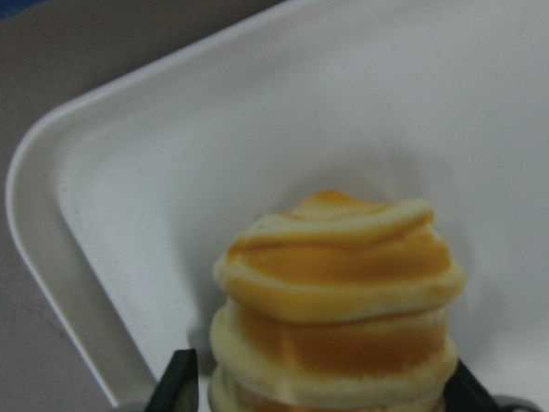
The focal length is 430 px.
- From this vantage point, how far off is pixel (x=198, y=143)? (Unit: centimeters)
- I'd estimate 12.7 centimeters.
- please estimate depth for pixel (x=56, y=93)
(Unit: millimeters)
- About 128 millimeters.
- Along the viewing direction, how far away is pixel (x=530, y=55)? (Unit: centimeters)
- Roughly 11.4 centimeters.
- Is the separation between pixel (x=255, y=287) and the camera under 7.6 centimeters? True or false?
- False
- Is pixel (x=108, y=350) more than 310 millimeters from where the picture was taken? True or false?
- False
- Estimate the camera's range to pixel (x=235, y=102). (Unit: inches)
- 4.8 inches.
